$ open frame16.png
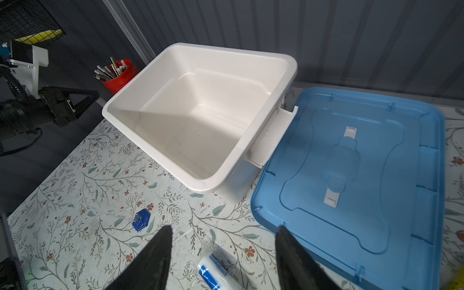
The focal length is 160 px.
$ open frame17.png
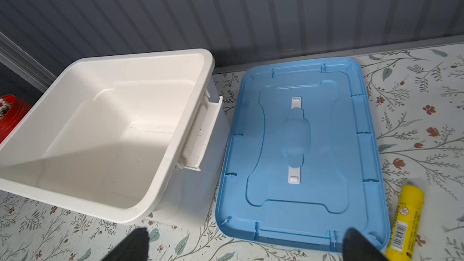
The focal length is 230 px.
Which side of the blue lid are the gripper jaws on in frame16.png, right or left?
left
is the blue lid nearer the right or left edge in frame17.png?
right
